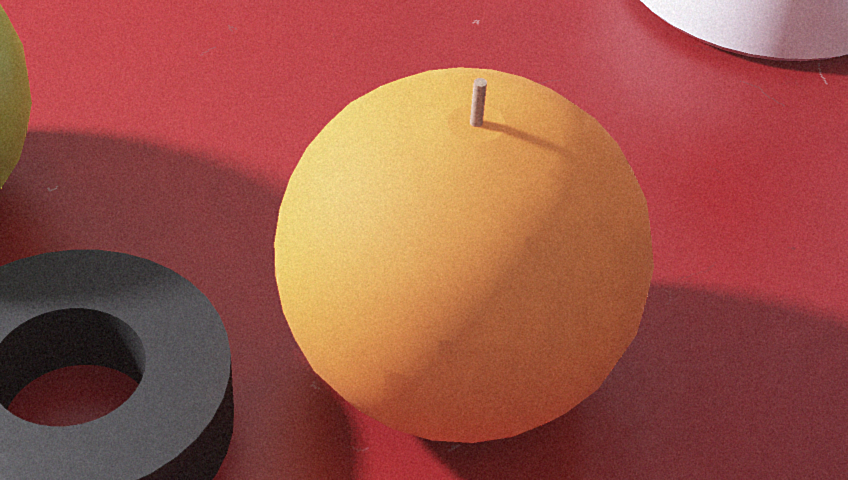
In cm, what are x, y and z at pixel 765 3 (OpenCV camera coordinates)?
(9.3, -6.4, 41.6)

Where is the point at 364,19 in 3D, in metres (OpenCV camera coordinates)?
(-0.017, -0.063, 0.437)

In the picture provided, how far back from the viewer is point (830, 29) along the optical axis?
16.60 inches

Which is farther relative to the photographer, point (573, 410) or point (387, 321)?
point (573, 410)

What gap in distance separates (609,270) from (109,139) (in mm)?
158

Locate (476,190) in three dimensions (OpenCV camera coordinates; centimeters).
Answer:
(1.0, -0.9, 28.6)

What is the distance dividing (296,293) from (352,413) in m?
0.045

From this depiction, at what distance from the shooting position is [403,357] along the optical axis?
11.44 inches

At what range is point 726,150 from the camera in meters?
0.405

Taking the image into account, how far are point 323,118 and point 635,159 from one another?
8.3 centimetres

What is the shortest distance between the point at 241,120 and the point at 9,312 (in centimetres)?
9.8

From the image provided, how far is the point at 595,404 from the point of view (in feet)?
1.123

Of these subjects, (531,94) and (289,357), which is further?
(289,357)

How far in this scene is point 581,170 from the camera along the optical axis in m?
0.296

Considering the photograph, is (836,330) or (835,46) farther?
(835,46)

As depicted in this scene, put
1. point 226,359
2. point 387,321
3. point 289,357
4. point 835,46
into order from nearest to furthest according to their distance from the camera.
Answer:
point 387,321 < point 226,359 < point 289,357 < point 835,46

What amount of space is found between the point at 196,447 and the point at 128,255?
5.4 centimetres

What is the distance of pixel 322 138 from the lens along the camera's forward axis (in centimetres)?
31.0

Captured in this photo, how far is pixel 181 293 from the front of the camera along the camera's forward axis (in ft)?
1.096

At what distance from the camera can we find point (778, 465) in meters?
0.333

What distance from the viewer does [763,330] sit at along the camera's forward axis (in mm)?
361

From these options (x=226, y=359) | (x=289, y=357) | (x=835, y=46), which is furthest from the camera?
(x=835, y=46)

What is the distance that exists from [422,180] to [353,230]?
1.6 centimetres
